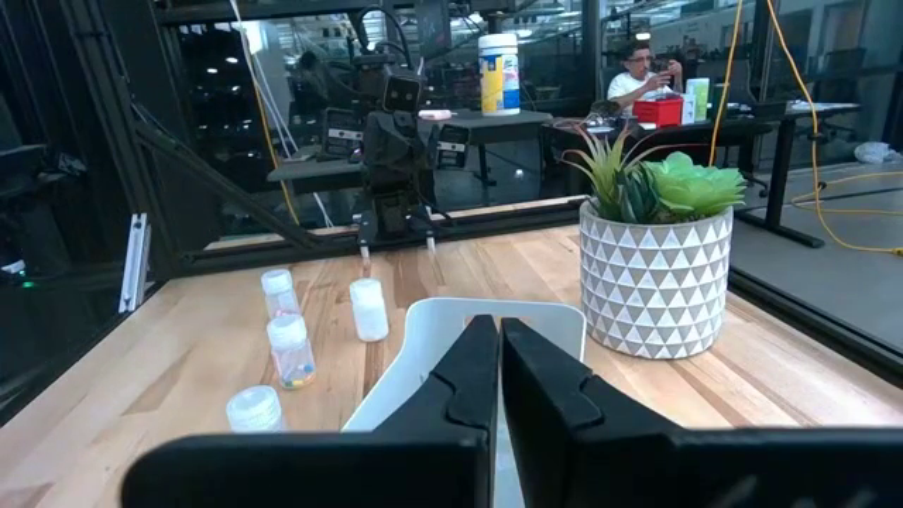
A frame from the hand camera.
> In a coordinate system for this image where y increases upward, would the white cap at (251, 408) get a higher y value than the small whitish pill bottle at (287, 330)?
no
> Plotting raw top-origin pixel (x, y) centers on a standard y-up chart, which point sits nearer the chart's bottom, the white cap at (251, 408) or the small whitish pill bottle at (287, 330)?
the small whitish pill bottle
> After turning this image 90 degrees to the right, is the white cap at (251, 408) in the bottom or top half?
top
